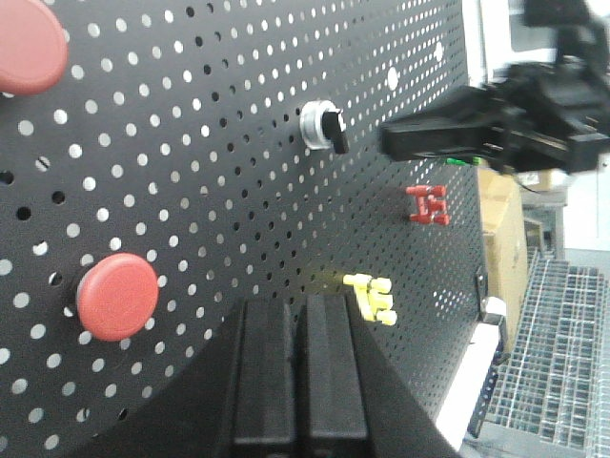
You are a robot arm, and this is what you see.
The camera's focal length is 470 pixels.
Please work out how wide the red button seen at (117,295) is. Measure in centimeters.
4 cm

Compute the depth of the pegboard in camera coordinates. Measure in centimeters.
25 cm

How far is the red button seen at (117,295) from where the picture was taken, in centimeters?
21 cm

